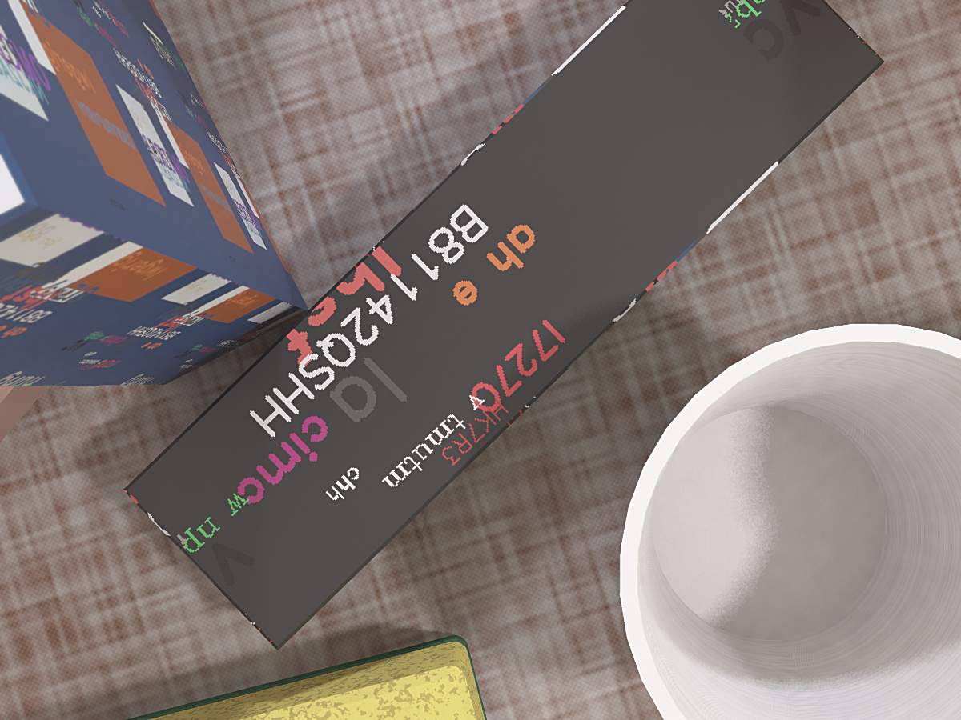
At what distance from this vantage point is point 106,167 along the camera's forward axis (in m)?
0.16

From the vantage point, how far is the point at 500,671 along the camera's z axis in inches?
11.64

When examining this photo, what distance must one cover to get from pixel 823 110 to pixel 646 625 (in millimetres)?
117

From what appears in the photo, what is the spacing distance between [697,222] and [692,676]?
9.4 cm

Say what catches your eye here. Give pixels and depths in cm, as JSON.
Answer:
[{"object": "box", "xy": [491, 293], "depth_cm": 26.2}]

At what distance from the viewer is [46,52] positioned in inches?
6.10

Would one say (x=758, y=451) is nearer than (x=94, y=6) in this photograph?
No

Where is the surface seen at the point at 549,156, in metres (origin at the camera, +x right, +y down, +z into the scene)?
(0.015, -0.043, 0.263)

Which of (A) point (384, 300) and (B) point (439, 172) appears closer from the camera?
(A) point (384, 300)

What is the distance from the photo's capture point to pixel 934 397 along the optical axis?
0.780 ft

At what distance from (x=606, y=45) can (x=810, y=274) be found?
7.8cm

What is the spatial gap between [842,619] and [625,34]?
143mm

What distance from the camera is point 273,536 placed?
0.26 m

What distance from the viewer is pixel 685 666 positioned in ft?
0.80

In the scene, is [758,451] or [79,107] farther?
[758,451]

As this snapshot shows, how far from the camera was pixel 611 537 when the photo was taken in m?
0.30

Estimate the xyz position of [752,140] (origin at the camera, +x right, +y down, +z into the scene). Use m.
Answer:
(0.058, -0.047, 0.262)

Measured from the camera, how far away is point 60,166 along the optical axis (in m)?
0.13
